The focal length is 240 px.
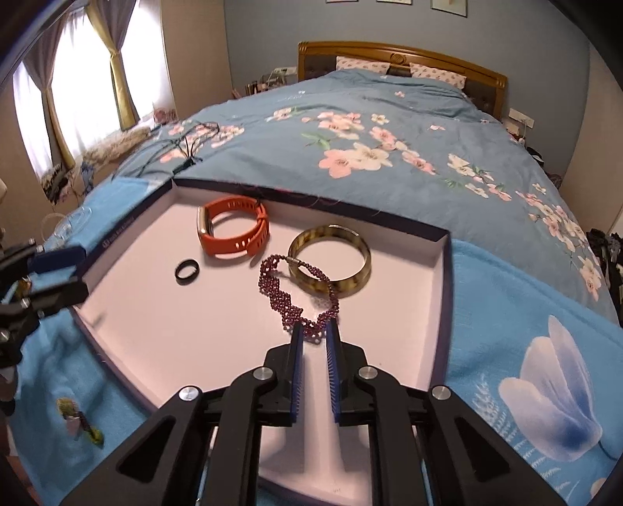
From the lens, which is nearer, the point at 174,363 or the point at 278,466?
the point at 278,466

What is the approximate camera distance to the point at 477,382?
0.113 metres

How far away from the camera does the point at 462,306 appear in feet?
0.483

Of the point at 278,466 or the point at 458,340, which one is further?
the point at 458,340

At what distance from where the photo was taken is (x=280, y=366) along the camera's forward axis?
0.086m

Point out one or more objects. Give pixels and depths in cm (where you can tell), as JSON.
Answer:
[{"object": "orange smartwatch", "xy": [233, 229], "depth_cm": 20.9}, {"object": "tortoiseshell bangle", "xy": [331, 264]}, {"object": "black ring", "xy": [187, 270]}, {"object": "shallow white-lined box", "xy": [163, 319], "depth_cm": 15.0}, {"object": "purple beaded bracelet", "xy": [296, 296]}]

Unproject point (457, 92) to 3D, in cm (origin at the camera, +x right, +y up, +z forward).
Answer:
(98.9, 121.2, 106.5)

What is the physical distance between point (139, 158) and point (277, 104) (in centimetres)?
58.1

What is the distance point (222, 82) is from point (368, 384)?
9.859 feet

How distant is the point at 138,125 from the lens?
61.15 inches

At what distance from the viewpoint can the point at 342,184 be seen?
0.371 metres

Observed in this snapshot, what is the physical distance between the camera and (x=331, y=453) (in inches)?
3.83

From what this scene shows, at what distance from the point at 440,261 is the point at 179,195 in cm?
28.2

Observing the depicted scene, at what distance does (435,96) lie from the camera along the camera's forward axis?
42.37 inches

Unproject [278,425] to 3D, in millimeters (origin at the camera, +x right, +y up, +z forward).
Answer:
(-11, -50, 64)

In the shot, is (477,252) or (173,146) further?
(173,146)

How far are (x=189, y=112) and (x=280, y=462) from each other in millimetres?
2707

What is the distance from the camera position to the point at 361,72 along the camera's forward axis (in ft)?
4.226
